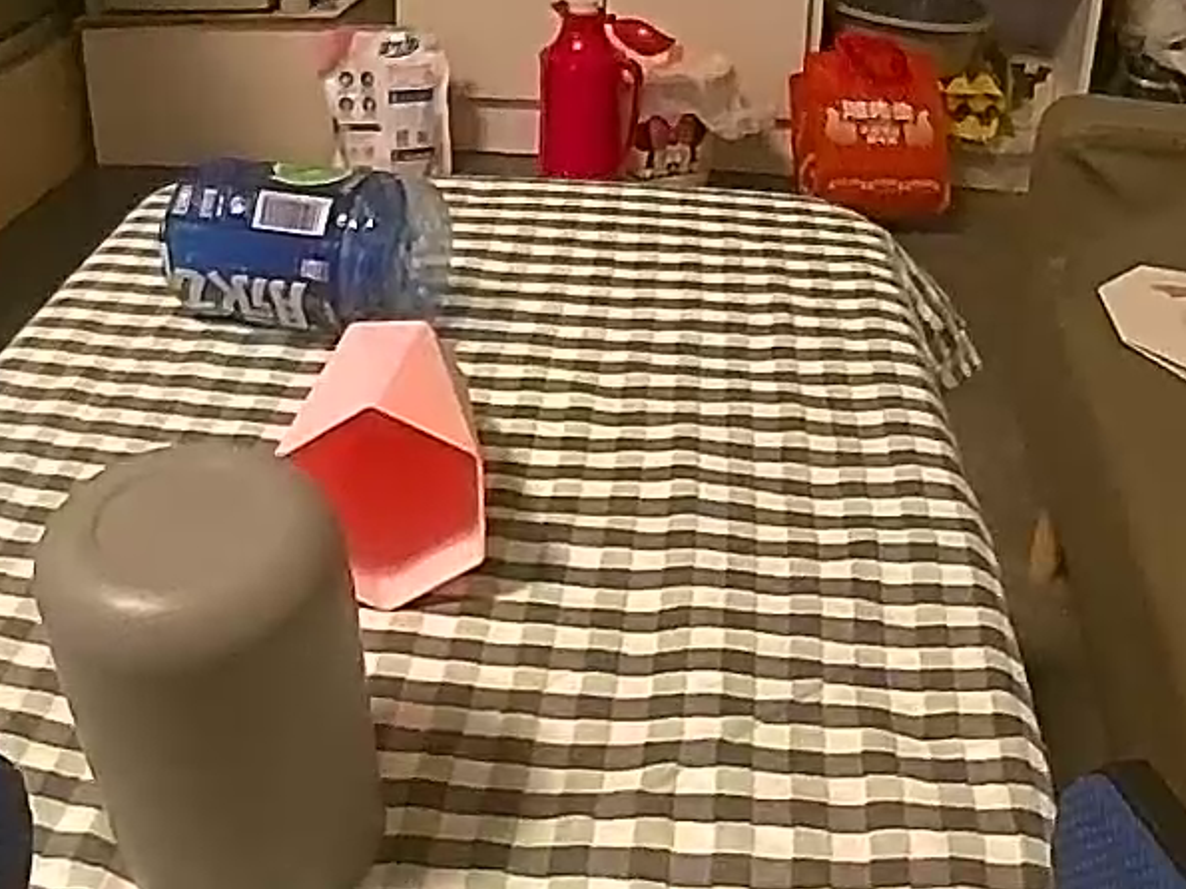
To set a cup down as far from the pink hexagonal cup as possible, which side of the image should it go on, right or left? Right.
If the photo is trimmed a little at a time from the bottom, which of the blue bottle seen at x=276, y=246 or the pink hexagonal cup gets cut off first? The pink hexagonal cup.
